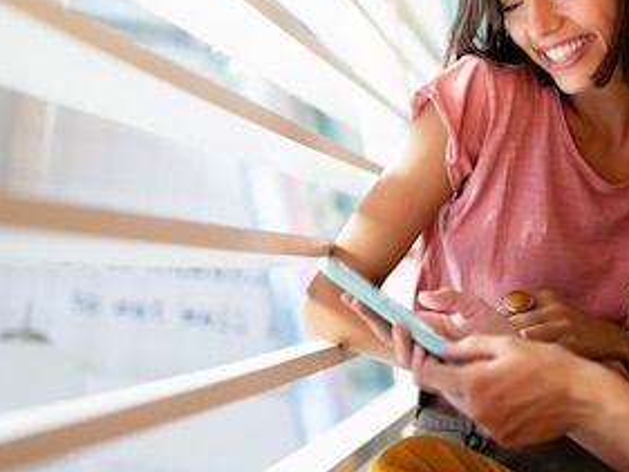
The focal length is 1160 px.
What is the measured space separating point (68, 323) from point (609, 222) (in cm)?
235

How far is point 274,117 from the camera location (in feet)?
3.46

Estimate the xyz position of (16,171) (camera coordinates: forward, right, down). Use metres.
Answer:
(3.53, -0.88, -0.19)

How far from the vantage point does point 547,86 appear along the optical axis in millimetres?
1428

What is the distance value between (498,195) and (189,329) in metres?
2.19

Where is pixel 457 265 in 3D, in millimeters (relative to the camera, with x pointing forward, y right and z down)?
(1374, 171, 35)

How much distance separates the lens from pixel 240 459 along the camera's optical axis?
3.31 m

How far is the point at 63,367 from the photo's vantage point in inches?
103

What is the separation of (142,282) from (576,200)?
2264 mm

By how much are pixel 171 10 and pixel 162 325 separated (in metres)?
2.54

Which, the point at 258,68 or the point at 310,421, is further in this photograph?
the point at 310,421

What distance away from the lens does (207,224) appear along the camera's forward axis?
2.89 ft

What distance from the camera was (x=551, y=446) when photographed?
125cm

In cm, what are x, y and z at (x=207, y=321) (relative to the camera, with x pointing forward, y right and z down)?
(343, -31, 25)

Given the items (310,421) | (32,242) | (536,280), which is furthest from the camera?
(310,421)

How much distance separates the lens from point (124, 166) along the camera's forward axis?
345 cm

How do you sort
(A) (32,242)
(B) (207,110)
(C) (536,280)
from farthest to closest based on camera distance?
(C) (536,280), (B) (207,110), (A) (32,242)

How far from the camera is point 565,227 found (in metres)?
1.35

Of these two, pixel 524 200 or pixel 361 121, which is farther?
pixel 361 121

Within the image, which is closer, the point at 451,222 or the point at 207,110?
the point at 207,110

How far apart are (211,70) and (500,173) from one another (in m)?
2.05

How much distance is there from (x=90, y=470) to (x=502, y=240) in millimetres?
2302

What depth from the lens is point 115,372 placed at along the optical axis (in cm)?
344
